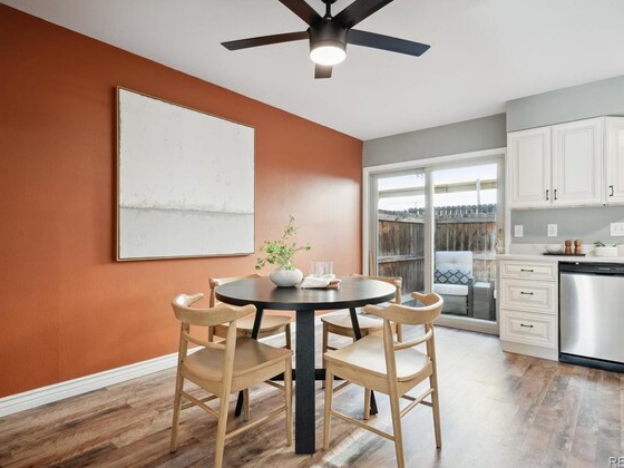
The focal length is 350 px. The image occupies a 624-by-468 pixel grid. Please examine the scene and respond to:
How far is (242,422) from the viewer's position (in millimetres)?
2183

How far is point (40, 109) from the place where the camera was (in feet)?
8.09

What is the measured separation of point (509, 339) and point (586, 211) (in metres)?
1.50

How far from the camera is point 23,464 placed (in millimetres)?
1831

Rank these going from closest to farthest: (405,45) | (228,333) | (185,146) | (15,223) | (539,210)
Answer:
(228,333), (405,45), (15,223), (185,146), (539,210)

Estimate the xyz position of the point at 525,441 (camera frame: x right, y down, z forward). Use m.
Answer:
(1.19, 1.15, 1.92)

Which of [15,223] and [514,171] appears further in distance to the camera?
[514,171]

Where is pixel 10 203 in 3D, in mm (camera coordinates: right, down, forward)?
(-1936, -198, 2344)

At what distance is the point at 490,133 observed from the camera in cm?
414

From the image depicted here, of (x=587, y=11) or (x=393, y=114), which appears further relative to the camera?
(x=393, y=114)

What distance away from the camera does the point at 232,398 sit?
99.1 inches

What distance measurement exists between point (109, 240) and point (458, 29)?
9.81 ft

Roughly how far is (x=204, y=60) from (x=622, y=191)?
3856mm

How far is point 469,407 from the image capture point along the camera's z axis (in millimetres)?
2326

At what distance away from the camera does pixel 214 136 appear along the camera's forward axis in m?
3.37

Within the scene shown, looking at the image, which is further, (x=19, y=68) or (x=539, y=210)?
(x=539, y=210)

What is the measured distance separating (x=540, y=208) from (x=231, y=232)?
128 inches

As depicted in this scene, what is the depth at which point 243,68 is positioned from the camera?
311 centimetres

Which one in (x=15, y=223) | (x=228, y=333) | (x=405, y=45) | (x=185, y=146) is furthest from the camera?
(x=185, y=146)

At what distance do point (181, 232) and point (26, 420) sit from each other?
5.21 feet

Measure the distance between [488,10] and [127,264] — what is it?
124 inches

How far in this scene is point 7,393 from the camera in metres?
2.34

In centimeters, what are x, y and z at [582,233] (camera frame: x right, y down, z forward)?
(273, -1, 348)
